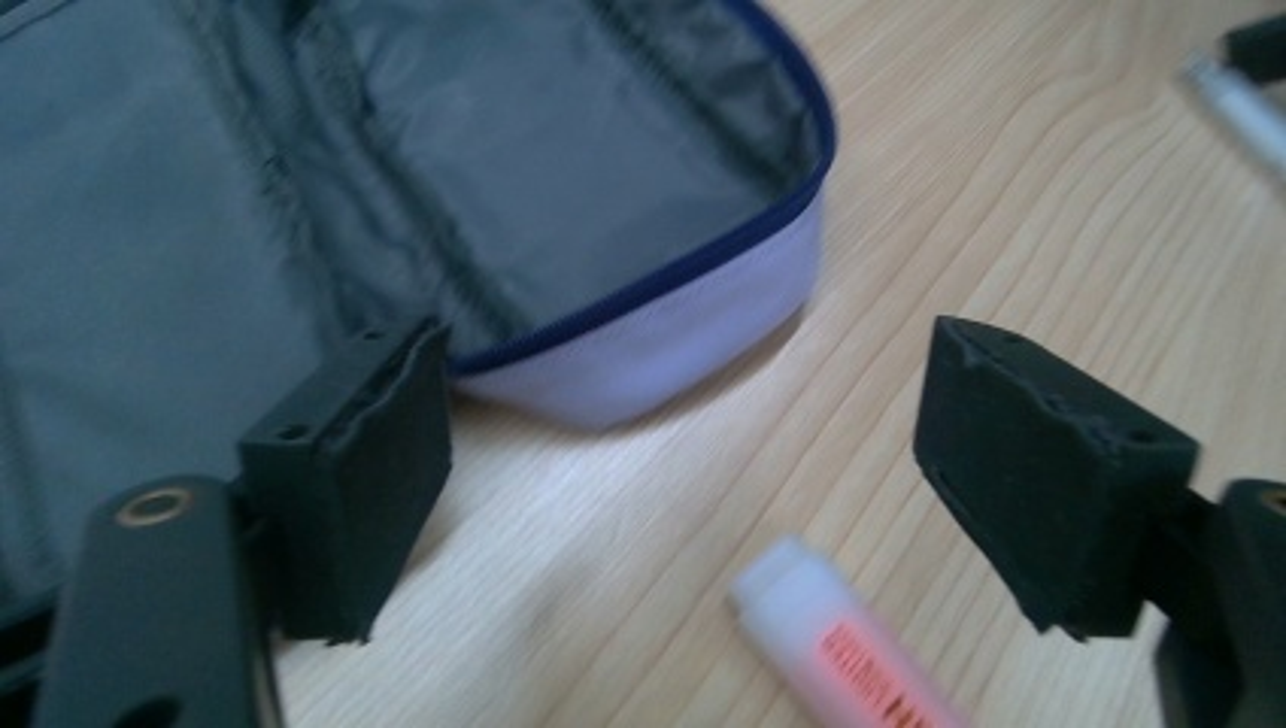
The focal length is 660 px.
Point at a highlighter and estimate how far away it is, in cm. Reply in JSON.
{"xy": [862, 690], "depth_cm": 13.8}
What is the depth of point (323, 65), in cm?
20.4
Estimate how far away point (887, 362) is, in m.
0.190
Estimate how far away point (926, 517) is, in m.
0.170
